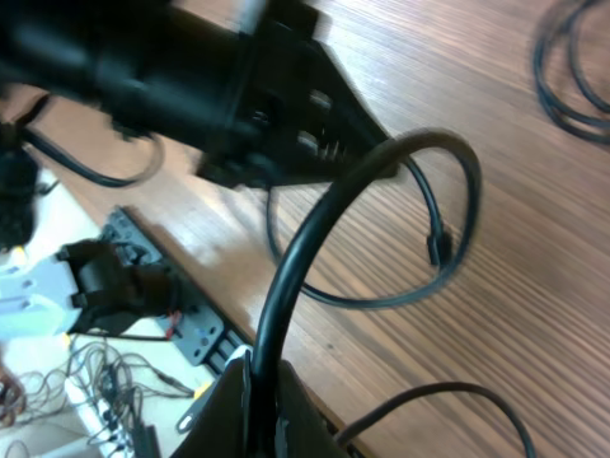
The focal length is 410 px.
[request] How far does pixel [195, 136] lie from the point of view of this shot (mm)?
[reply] Its depth is about 181mm.
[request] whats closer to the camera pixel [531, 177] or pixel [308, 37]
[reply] Pixel [308, 37] is in front.
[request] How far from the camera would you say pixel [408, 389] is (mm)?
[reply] 393mm, roughly.
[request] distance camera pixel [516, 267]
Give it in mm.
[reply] Depth: 366mm.
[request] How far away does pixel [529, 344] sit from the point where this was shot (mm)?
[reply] The camera is 358mm from pixel [529, 344].
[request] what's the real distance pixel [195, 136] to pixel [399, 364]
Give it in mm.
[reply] I'd say 307mm.
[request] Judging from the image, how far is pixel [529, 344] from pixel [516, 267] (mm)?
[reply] Around 63mm, point to point.
